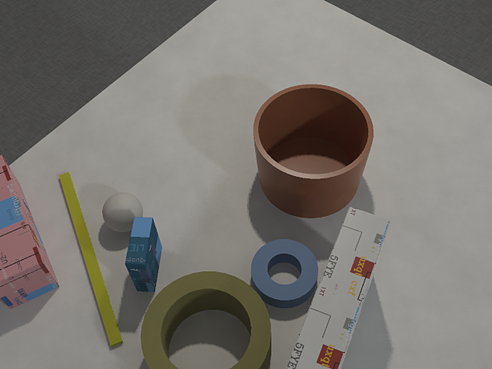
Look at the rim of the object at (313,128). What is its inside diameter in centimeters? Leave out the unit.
10.5
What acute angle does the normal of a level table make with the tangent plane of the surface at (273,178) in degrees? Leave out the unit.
3
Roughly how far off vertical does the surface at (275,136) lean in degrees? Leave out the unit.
4
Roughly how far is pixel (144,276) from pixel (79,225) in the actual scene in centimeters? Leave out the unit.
11.1
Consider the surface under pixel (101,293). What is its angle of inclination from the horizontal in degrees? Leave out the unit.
0
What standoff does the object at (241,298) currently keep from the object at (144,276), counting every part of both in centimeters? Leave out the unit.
2.4
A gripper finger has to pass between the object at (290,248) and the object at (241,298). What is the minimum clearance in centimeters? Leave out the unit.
1.2
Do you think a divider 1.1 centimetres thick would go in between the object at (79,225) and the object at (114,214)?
yes
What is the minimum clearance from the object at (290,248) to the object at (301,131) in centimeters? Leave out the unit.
3.6
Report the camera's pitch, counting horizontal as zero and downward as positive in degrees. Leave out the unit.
57
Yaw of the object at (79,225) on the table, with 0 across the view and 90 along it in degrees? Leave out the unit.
67
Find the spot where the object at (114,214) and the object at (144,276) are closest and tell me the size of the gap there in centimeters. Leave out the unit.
1.6
